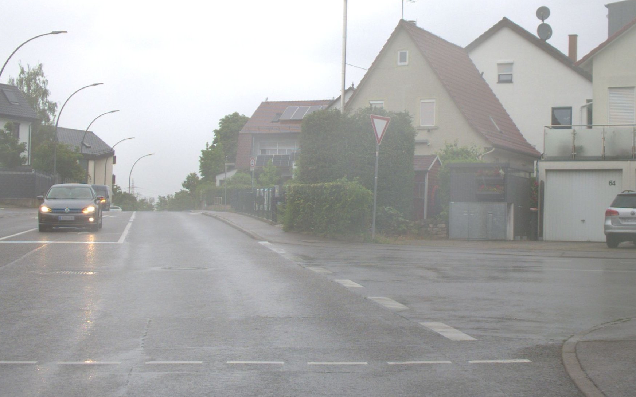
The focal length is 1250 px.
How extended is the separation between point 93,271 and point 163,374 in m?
11.3

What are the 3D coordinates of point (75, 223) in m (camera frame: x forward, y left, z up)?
(36.85, 7.15, -0.74)

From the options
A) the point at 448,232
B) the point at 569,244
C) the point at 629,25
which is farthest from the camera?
the point at 629,25

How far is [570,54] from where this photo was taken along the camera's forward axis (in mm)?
70805

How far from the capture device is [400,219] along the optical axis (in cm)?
3748

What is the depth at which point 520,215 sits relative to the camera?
36.0 meters

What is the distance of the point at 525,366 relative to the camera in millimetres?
10590

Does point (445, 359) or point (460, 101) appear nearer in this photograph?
point (445, 359)

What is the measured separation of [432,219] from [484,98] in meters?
27.9

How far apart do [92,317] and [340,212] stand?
18777 millimetres

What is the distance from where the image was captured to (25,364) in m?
10.5

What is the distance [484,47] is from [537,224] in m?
36.0

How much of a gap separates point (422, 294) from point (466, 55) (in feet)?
168

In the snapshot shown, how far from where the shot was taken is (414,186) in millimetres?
37471

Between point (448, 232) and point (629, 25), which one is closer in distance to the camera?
point (448, 232)

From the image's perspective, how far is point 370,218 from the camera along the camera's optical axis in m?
31.9

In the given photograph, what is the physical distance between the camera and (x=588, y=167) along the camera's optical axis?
126ft

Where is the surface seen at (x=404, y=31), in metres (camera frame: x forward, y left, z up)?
(61.87, -4.26, 8.22)

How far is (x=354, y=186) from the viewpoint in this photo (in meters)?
32.3

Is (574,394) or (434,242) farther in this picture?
(434,242)

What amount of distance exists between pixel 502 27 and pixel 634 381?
64.3 meters

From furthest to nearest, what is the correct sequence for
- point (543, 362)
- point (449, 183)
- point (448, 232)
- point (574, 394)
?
point (449, 183)
point (448, 232)
point (543, 362)
point (574, 394)

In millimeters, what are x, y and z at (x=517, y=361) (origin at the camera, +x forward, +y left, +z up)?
(11030, -1758, -1433)
